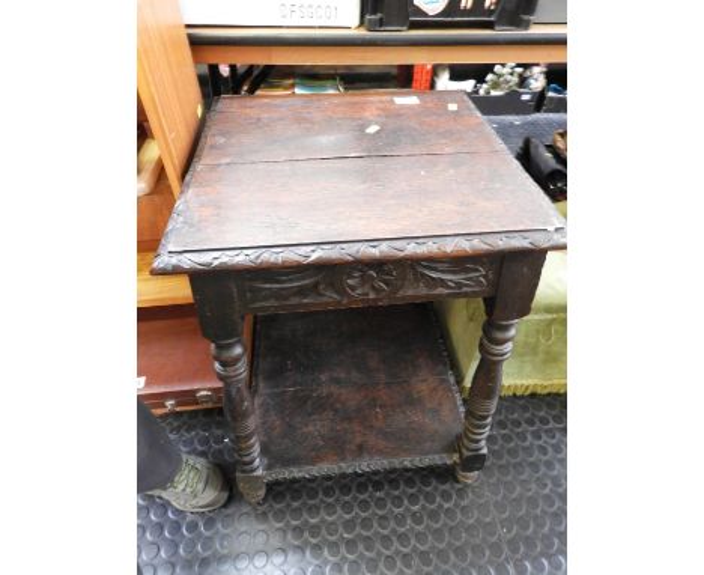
width of the grey shoe: 114 mm
real distance the wooden shelf seen at 376,45 to the grey shoe seen at 196,486: 988 mm
